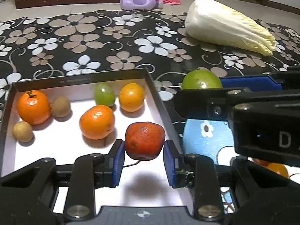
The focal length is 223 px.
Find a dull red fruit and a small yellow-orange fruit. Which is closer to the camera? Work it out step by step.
Dull red fruit: at (144, 140), depth ≈ 14.8 cm
Small yellow-orange fruit: at (132, 97), depth ≈ 26.4 cm
Depths: 14.8 < 26.4
Answer: dull red fruit
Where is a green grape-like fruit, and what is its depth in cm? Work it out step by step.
Location: (103, 93)
Opposite edges: (93, 92), (115, 97)
Span in pixels = √((115 − 93)² + (97 − 92)²) = 23 px
Actual span ≈ 2.7 cm
Distance = focal length × actual span / span in pixels = 223 × 2.7 / 23 = 26.2 cm
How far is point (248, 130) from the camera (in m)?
0.08
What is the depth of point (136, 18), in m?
0.49
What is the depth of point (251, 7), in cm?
220.4
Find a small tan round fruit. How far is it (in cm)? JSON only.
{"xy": [23, 131], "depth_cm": 22.0}
